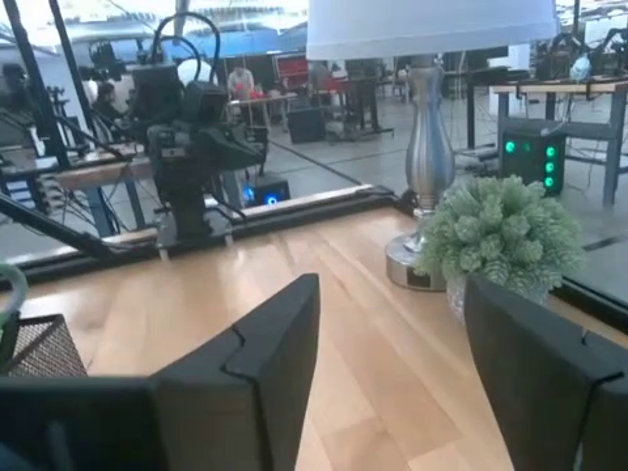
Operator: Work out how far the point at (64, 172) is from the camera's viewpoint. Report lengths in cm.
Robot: 188.9
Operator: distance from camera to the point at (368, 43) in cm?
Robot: 36.6
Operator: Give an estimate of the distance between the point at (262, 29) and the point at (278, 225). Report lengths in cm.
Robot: 399.9
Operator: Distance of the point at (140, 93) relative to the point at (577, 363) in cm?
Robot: 64.3
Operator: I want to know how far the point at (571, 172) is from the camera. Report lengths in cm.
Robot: 360.7
